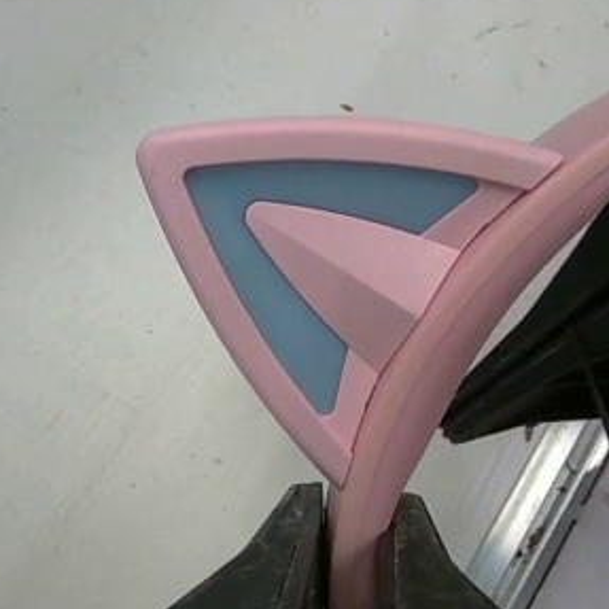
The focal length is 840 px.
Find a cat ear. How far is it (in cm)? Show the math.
Position in the image: (315, 230)
Edge pixels: (169, 130), (427, 305)
Size in the image = sqrt((427 - 169)^2 + (305 - 130)^2) = 312 px
Real size ≈ 3.8 cm
Depth = focal length * real size / size in the image = 840 * 3.8 / 312 = 10.2 cm
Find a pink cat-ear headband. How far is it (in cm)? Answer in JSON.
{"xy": [357, 251], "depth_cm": 10.7}
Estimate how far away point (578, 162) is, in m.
0.103
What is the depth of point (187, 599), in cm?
9.4
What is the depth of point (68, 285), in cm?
40.8
